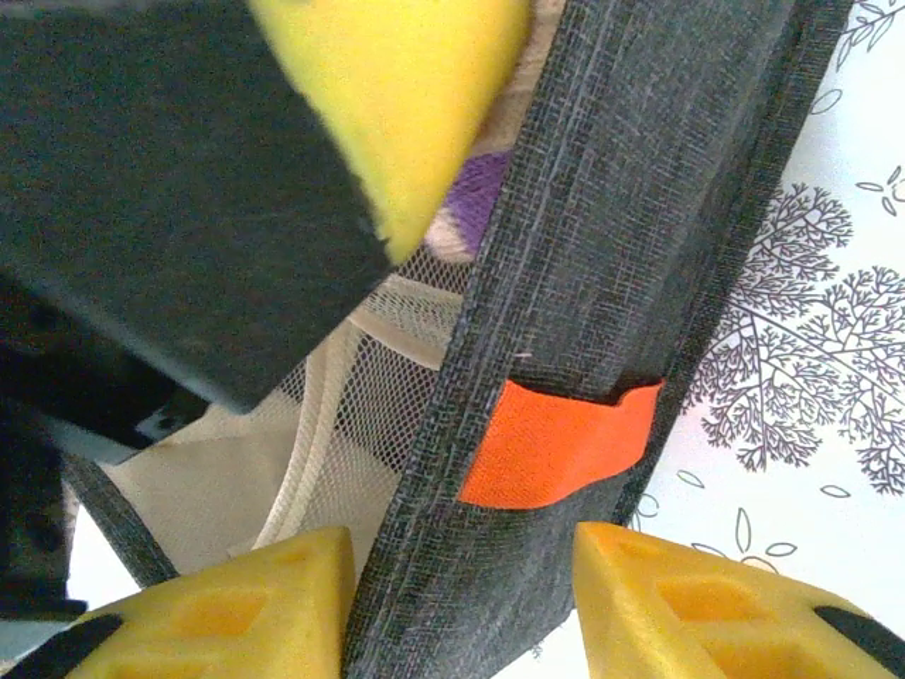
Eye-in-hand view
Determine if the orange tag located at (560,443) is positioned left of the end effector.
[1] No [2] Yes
[1] No
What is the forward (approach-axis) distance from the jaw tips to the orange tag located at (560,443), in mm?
6 millimetres
